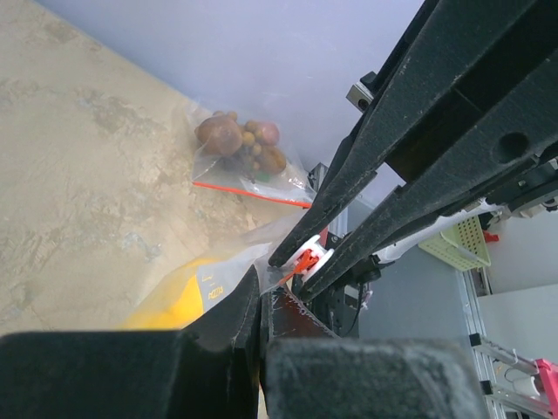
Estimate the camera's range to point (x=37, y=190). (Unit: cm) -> The camera is 44.8 centimetres from point (x=37, y=190).
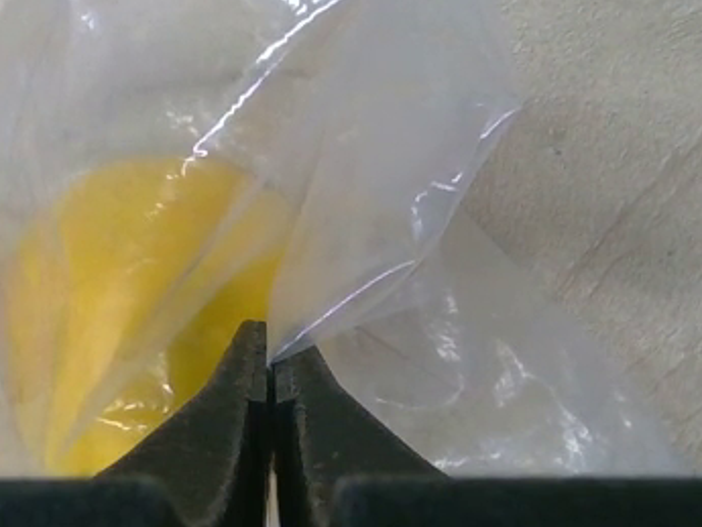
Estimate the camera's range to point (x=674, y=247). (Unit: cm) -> The camera is 16.6 centimetres from point (x=674, y=247).
